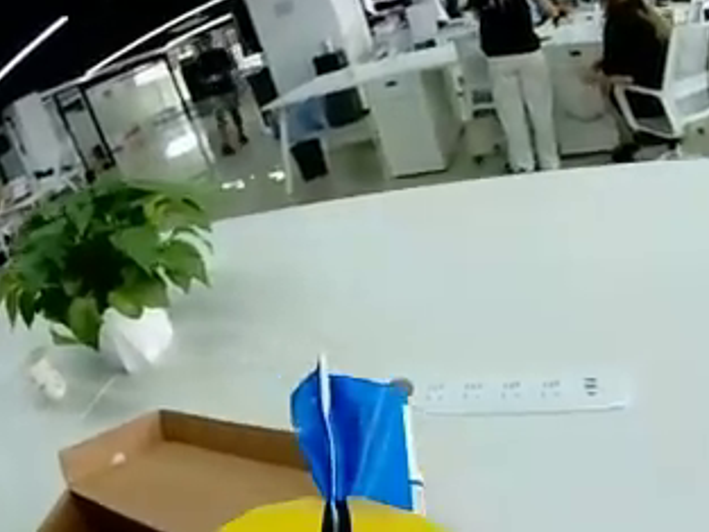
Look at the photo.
I'm trying to figure out if the point at (359, 19) or the power strip @ (522, 395) is closer to the camera. Which?
The power strip @ (522, 395).

I'm trying to figure out if the point at (467, 62) or the point at (220, 465) is closer to the camera. Which?
The point at (220, 465).

I'm trying to figure out if the point at (266, 44) or the point at (173, 478) is closer to the camera. Which?
The point at (173, 478).

I'm trying to figure out if the point at (318, 159) or the point at (44, 123) is closer to the camera. Which?
The point at (318, 159).

Compute the norm of the vector from the point at (44, 123) to the power strip @ (522, 395).
6.61m.

how far the point at (220, 465) from the point at (318, 159)
3.65m.

